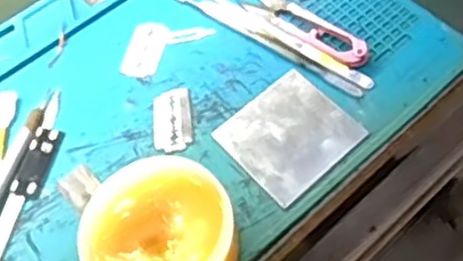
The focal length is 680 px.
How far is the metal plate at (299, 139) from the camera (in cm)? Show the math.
Opposite edges: (248, 175), (329, 97)
Physical span ~ 6.7 cm
Span in pixels = sqrt((329 - 248)**2 + (175 - 97)**2) = 112 px
Depth = focal length * physical span / span in pixels = 680 * 6.7 / 112 = 40.7 cm
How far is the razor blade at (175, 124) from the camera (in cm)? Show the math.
Opposite edges: (171, 89), (174, 153)
Physical span ~ 3.9 cm
Span in pixels = sqrt((174 - 171)**2 + (153 - 89)**2) = 64 px
Depth = focal length * physical span / span in pixels = 680 * 3.9 / 64 = 41.4 cm
